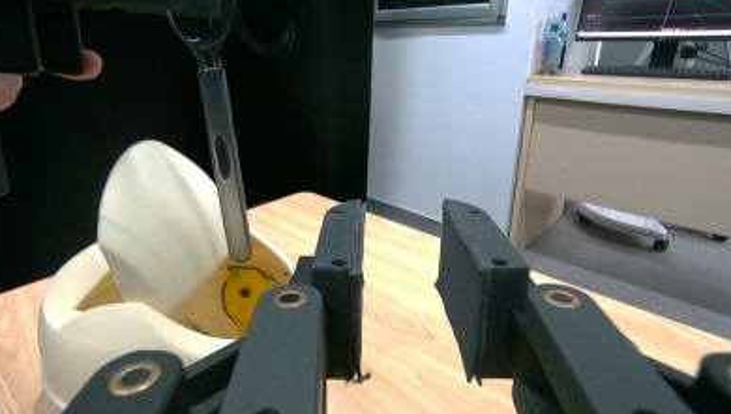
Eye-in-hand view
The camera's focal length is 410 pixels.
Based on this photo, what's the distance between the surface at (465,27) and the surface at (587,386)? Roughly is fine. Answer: Looks like 1.62 m.
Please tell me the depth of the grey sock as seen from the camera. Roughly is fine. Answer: I can't find the grey sock in this picture.
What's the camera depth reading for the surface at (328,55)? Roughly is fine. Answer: Estimated at 1.56 m.
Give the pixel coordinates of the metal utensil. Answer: (225,141)
